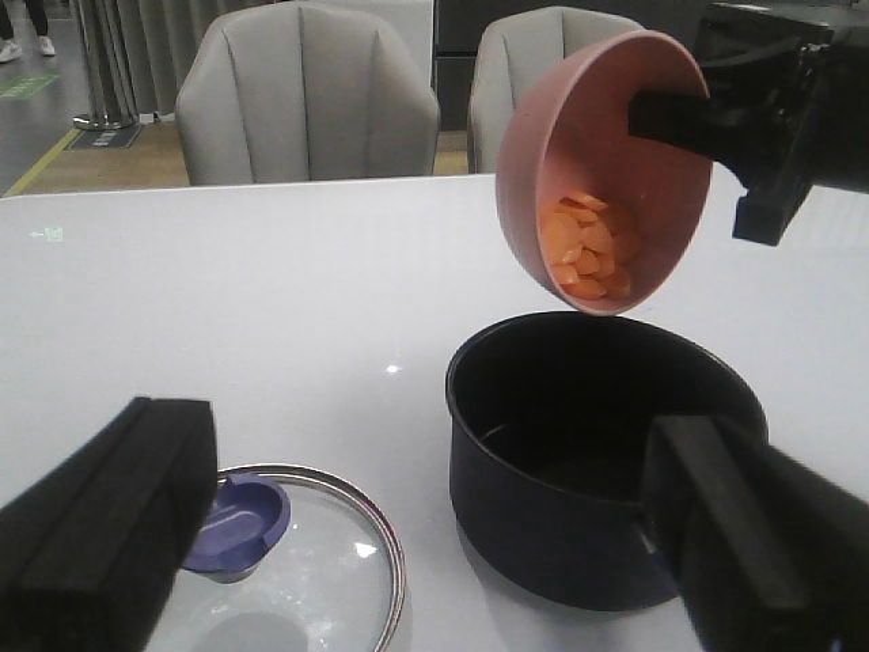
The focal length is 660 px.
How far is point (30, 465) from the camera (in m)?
0.43
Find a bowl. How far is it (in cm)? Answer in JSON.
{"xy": [568, 143], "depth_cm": 35.6}
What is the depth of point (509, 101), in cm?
132.1
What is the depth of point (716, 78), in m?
0.33
